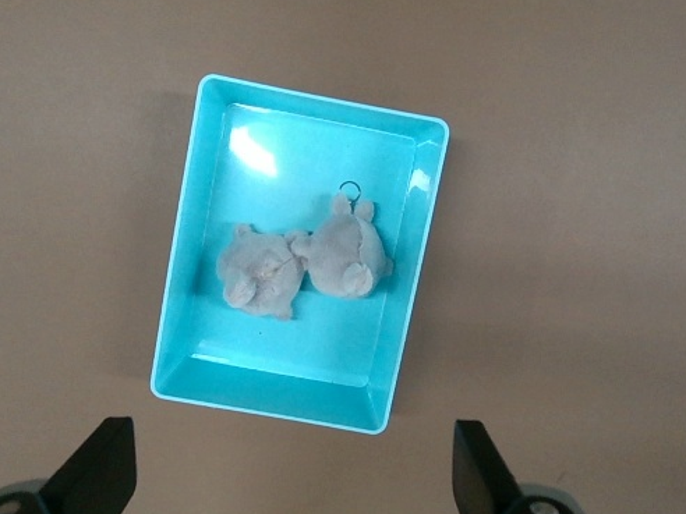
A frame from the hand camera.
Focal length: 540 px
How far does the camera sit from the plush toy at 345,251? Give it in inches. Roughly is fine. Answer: 22 in.
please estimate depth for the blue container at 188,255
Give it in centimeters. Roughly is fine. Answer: 57 cm.
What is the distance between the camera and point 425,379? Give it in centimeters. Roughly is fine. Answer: 66 cm.
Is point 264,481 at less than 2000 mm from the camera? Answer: Yes.
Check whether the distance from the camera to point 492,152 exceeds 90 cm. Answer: No.
